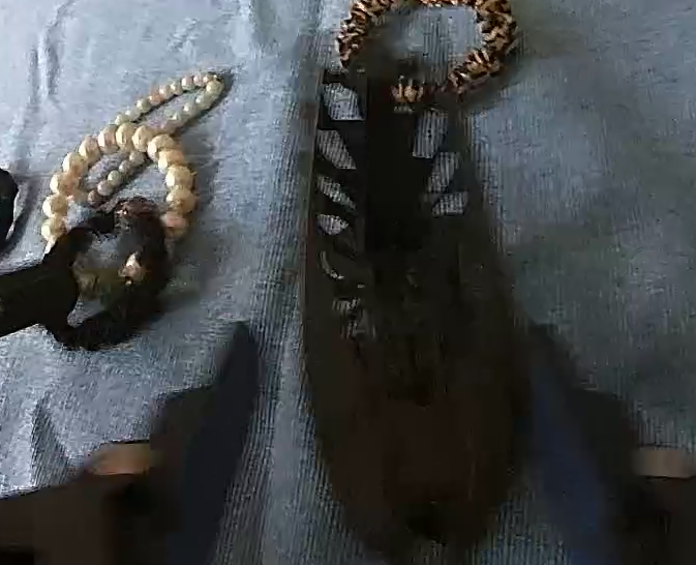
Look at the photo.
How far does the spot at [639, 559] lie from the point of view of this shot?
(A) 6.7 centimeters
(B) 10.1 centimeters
A
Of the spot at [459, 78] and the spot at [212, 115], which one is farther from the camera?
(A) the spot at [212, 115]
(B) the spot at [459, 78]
A
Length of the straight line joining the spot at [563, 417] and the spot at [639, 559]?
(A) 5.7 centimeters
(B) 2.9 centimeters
B
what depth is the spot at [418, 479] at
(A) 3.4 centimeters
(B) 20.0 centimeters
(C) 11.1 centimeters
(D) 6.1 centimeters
C
